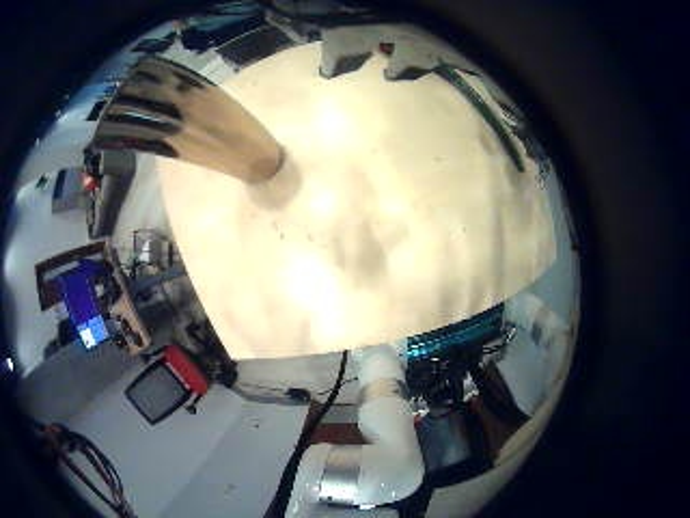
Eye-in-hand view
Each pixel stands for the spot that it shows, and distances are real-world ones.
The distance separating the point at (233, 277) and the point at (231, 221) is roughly 0.13 m.
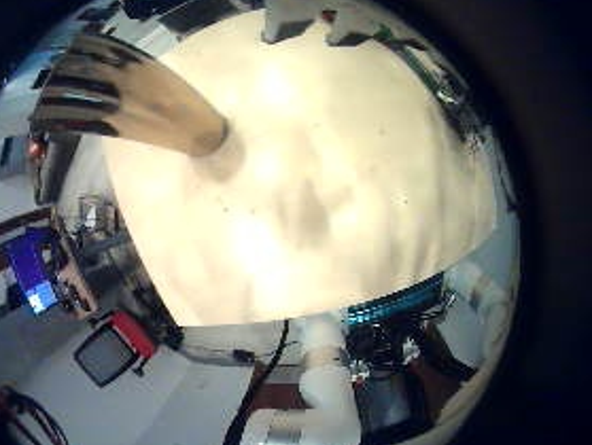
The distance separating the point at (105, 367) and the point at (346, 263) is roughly 1.81 m.
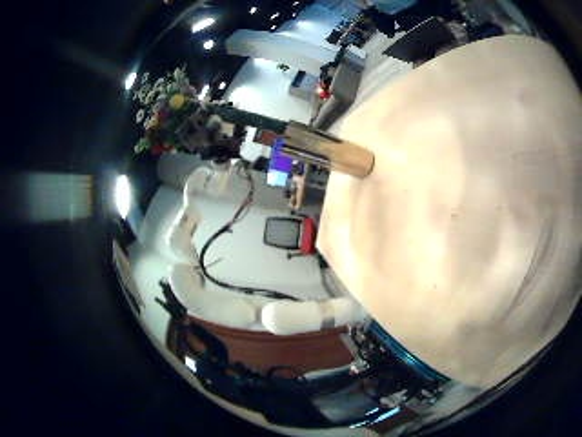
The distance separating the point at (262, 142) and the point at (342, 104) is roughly 2.34 m.
